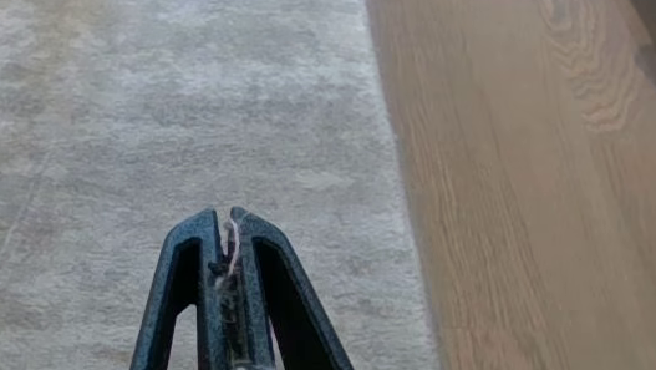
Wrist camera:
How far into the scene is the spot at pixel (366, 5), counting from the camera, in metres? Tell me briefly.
Depth: 1.30 m.

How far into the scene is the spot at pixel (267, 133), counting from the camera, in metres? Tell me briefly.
Depth: 1.06 m.

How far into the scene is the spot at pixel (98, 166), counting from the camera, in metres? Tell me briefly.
Depth: 0.97 m.

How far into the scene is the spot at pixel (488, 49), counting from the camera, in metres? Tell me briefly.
Depth: 1.28 m.

